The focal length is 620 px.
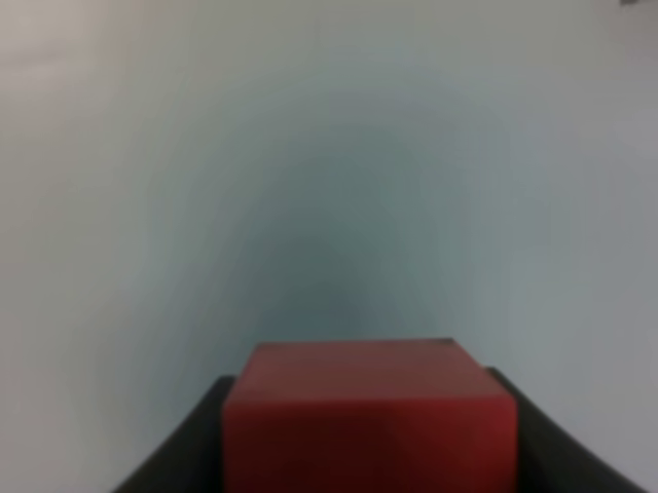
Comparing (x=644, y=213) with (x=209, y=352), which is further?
(x=644, y=213)

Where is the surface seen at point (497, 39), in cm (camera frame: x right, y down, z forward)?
(7.2, -8.9, 26.4)

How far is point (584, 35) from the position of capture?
10.84 inches

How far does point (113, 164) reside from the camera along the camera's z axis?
230mm

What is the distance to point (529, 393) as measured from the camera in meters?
0.31

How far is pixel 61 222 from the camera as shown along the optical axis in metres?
0.23

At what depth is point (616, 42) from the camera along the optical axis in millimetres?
281

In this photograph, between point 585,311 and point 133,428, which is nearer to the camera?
point 133,428

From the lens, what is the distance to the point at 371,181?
26.2 cm

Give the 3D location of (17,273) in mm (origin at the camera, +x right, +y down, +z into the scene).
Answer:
(-112, 8, 228)

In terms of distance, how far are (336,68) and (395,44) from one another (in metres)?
0.03

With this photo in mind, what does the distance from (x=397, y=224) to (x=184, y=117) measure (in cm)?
10.0

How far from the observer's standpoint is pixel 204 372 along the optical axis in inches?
10.20

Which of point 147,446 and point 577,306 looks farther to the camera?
point 577,306

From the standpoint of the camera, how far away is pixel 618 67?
0.932 ft

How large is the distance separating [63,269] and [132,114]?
0.06m

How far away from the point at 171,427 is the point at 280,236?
9.0 cm
